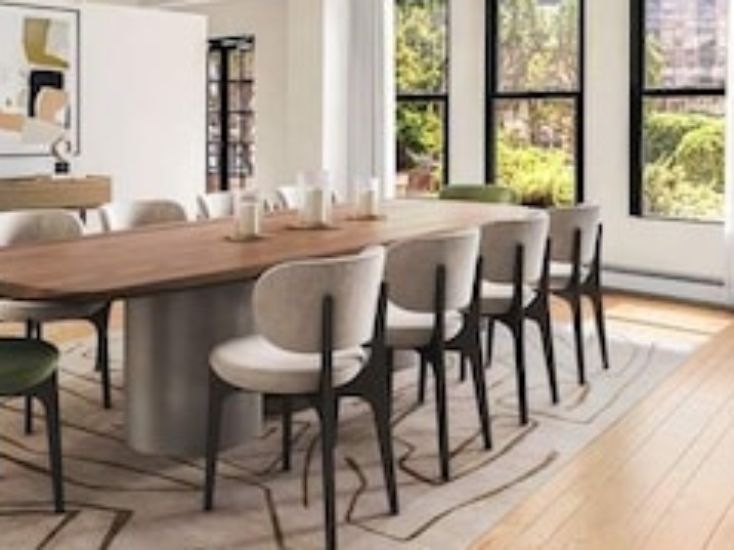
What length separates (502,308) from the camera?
12.1 feet

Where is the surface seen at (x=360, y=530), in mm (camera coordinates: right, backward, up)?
(-32, -2794, -744)

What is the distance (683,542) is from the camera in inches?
110

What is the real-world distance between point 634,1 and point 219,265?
4655mm

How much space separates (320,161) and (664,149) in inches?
118

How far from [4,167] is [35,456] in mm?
3849

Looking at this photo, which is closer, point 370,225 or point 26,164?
point 370,225

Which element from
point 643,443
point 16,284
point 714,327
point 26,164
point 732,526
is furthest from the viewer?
point 26,164

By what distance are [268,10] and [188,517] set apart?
6.52m

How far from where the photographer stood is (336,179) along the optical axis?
8.00 m

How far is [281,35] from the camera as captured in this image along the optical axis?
8318 millimetres

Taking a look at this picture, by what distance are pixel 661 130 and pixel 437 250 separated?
395 cm

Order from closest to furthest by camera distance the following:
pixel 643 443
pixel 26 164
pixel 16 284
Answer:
pixel 16 284
pixel 643 443
pixel 26 164

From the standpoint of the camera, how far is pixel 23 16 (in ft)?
20.4

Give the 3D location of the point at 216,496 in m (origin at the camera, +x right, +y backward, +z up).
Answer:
(-0.51, -2.98, -0.70)

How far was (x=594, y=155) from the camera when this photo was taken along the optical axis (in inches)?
261

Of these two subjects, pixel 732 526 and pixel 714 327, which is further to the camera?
pixel 714 327

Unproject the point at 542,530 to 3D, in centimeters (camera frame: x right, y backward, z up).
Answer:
(52, -285, -75)

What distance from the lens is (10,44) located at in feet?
20.3

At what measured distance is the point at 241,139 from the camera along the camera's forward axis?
903cm

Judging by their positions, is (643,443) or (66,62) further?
(66,62)

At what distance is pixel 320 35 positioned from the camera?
759 cm

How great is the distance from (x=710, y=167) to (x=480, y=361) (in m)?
3.65
